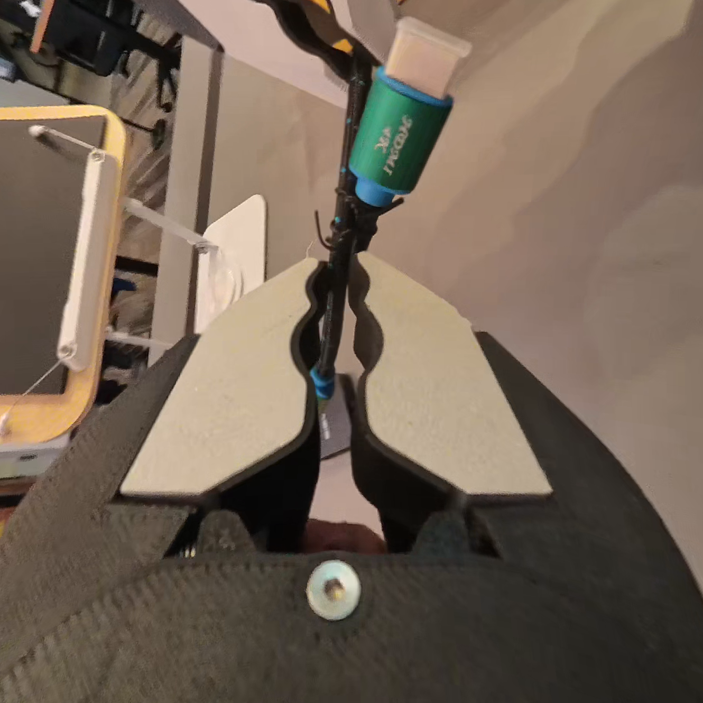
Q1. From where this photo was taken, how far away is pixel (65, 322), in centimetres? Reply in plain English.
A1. Pixel (65, 322) lies at roughly 36.0 cm from the camera.

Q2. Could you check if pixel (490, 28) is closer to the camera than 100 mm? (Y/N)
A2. N

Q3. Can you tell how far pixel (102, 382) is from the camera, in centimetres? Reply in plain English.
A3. The distance from the camera to pixel (102, 382) is 246.1 cm.

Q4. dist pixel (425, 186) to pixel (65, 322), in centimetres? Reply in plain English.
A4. A string stretched from pixel (425, 186) to pixel (65, 322) would measure 32.6 cm.

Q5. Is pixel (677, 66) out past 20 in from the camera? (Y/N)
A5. N

